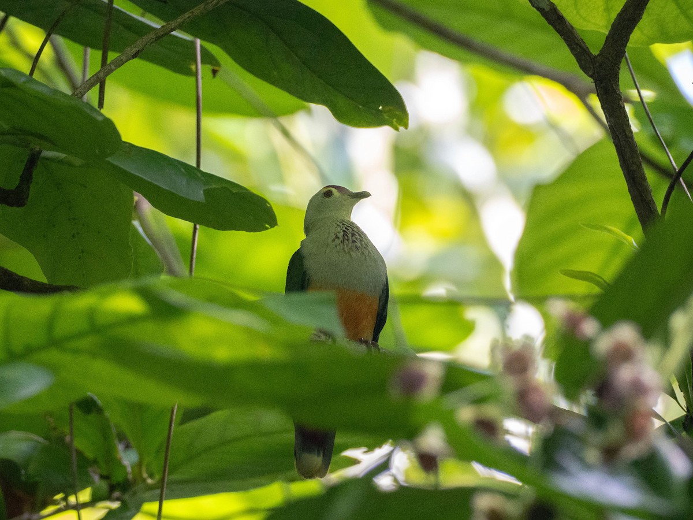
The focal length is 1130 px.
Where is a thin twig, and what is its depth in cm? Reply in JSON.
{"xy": [197, 142], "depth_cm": 79.8}
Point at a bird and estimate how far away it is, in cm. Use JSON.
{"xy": [351, 286], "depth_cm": 96.0}
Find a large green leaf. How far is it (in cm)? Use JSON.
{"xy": [190, 191], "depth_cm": 64.4}
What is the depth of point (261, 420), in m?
0.77
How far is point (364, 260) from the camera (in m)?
0.98
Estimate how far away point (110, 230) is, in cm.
72.8
